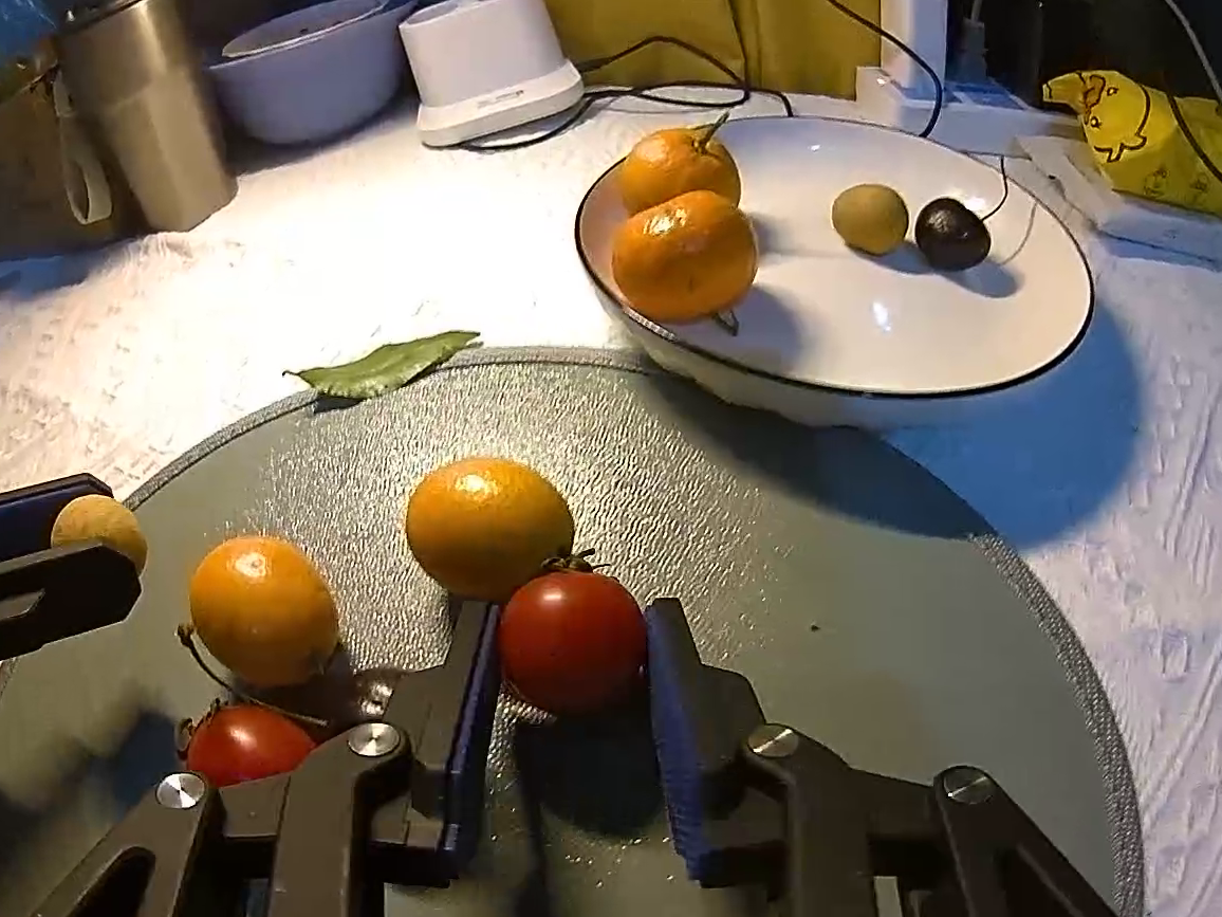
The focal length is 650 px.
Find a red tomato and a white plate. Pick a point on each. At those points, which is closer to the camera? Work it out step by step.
Red tomato: pixel (575, 635), depth ≈ 10.8 cm
White plate: pixel (845, 334), depth ≈ 18.7 cm
Comparison: 10.8 < 18.7
Closer: red tomato
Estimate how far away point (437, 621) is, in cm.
14.7
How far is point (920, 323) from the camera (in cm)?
18.6
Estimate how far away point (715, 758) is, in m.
0.07
